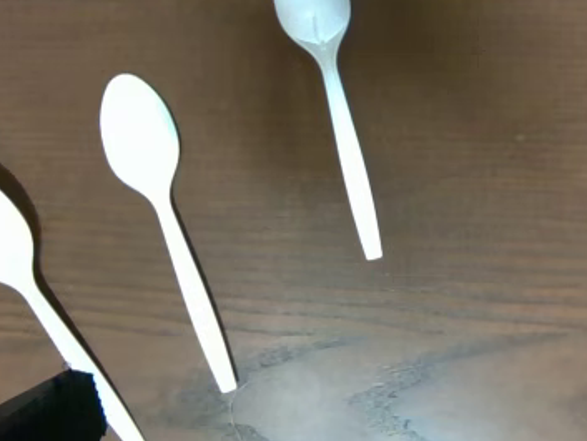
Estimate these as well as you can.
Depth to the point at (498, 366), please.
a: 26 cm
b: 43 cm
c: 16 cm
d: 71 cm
a
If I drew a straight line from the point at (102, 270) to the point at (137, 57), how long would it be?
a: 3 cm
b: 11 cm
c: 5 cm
b
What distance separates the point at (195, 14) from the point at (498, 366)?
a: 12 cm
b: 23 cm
b
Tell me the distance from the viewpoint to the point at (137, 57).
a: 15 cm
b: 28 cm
b
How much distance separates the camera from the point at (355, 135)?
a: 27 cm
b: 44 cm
a
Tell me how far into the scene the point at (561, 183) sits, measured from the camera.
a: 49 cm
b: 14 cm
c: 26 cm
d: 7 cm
c
